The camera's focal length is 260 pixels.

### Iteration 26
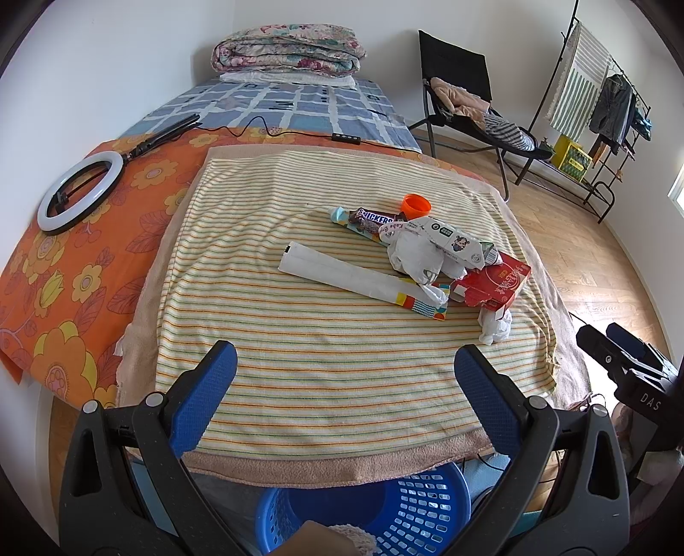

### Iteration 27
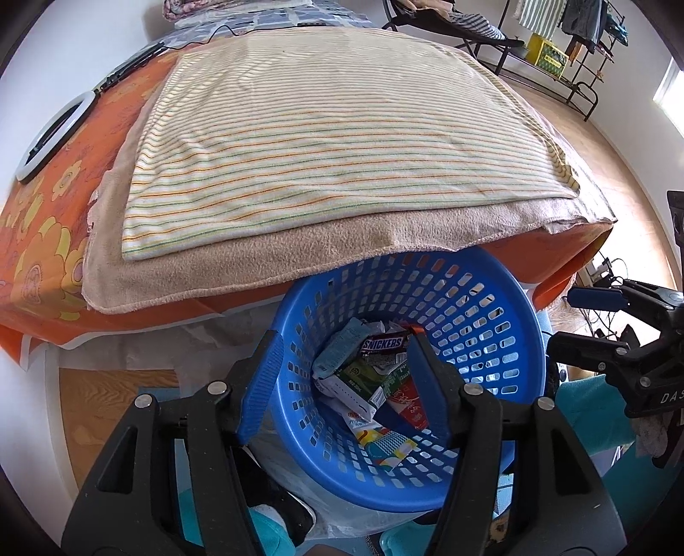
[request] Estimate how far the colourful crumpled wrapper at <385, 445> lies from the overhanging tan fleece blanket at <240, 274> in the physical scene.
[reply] Around 228 mm.
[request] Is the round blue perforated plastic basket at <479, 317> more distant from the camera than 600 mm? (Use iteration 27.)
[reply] No.
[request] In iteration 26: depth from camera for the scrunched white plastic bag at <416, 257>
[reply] Roughly 276 mm.
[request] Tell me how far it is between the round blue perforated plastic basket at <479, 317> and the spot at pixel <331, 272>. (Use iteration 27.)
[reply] Approximately 185 mm.
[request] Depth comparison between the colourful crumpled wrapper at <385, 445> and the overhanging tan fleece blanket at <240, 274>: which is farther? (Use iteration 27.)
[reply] The colourful crumpled wrapper sits farther back.
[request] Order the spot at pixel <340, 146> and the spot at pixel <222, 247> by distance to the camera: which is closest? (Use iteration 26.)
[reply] Looks like the spot at pixel <222, 247>.
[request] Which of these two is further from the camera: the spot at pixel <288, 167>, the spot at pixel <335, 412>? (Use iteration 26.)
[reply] The spot at pixel <288, 167> is more distant.
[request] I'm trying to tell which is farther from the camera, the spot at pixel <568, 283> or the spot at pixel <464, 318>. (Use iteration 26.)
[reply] It would be the spot at pixel <568, 283>.
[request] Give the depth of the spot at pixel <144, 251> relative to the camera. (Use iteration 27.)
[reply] It's roughly 136 mm from the lens.
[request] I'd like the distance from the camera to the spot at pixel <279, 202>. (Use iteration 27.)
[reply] The spot at pixel <279, 202> sits about 164 mm away.
